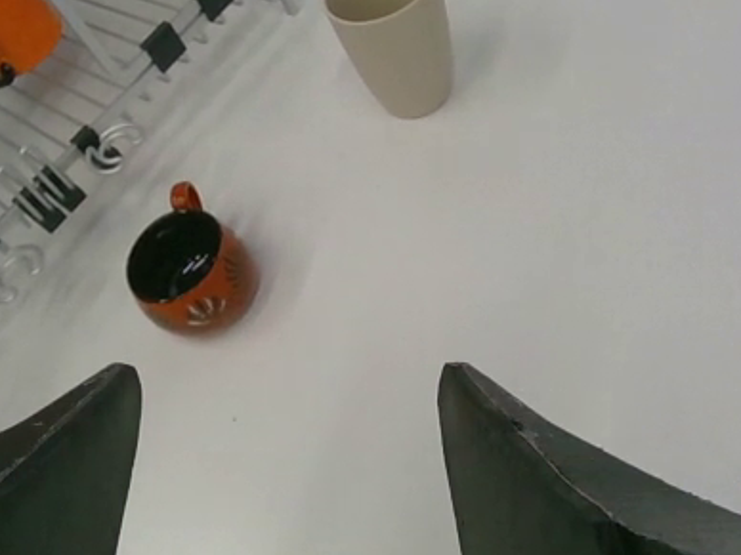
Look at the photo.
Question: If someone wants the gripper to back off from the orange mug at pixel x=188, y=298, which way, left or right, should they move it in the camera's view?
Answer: right

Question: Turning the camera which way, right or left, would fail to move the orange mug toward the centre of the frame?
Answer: right

